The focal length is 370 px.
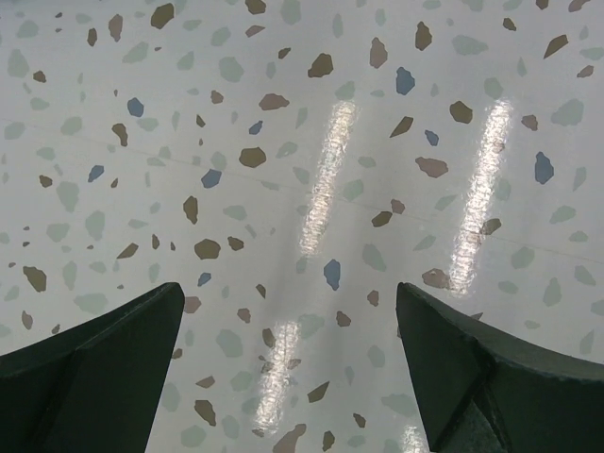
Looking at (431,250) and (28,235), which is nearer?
(431,250)

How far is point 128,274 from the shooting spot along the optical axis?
263 millimetres

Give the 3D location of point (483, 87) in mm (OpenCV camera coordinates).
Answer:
(112, -91, 234)

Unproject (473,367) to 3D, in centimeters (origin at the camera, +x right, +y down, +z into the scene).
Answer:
(3.7, 3.1, 8.2)

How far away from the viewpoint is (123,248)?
0.265 meters

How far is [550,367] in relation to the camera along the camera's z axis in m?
0.067

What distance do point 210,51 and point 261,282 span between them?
16.9cm

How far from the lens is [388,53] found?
24.4 cm

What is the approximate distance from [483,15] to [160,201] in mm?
251

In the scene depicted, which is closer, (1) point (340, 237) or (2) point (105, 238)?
(1) point (340, 237)

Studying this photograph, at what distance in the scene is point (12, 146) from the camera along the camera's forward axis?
0.283 metres

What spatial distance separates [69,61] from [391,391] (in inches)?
13.17

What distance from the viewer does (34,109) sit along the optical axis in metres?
0.282

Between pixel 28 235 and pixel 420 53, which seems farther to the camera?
pixel 28 235

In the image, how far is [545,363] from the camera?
0.230ft

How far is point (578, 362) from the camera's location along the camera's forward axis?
0.073 meters

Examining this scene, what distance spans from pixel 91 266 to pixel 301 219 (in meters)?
0.160
